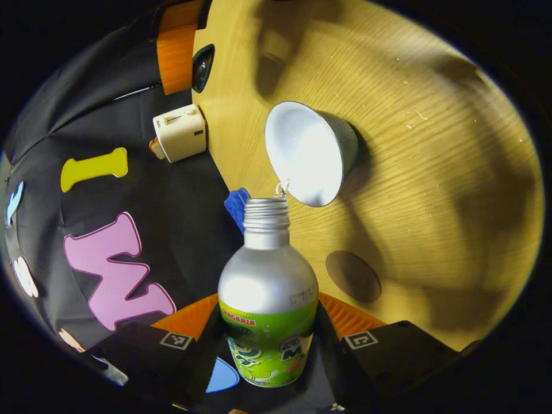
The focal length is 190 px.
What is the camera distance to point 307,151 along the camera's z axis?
0.464 feet

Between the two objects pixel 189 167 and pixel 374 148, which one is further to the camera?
pixel 189 167

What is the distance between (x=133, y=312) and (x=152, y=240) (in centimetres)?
27.6

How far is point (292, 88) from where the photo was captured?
0.162 m

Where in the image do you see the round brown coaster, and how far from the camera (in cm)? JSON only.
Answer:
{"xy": [353, 276], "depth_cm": 22.3}

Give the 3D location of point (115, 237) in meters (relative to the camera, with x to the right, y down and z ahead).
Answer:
(-0.496, 0.107, 0.399)

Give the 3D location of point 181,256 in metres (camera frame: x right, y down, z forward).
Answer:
(-0.286, 0.172, 0.489)

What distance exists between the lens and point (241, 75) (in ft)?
0.741

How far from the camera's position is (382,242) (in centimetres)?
15.9

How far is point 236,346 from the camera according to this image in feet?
0.293

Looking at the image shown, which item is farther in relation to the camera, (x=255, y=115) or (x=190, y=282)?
(x=190, y=282)

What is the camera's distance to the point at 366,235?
177mm

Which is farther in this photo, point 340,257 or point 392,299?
point 340,257

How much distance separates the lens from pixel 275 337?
8.1cm

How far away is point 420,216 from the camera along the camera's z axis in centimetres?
11.1

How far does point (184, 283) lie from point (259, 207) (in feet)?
1.672

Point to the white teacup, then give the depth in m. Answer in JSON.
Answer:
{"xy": [306, 152], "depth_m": 0.142}

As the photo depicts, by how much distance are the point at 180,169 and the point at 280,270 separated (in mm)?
673

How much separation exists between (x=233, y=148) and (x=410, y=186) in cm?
41.0
